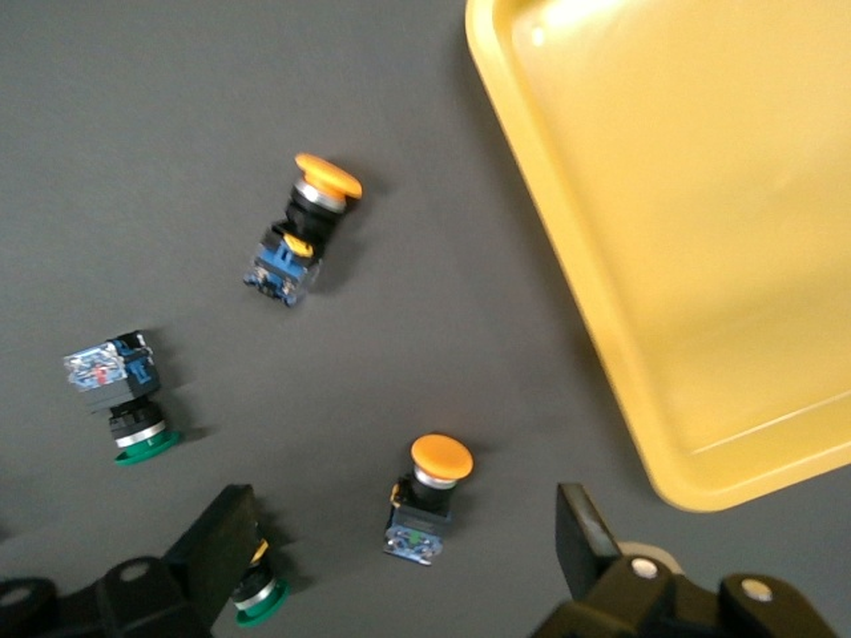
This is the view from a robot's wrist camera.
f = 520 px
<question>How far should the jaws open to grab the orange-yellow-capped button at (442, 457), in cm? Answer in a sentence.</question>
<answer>It measures about 3.9 cm.</answer>
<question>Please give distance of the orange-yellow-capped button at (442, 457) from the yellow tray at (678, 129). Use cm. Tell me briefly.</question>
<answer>Around 23.3 cm.</answer>
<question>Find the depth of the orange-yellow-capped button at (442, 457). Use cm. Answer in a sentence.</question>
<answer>I'd say 31.7 cm.</answer>
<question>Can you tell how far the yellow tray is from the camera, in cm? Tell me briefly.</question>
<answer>Close to 28.2 cm.</answer>
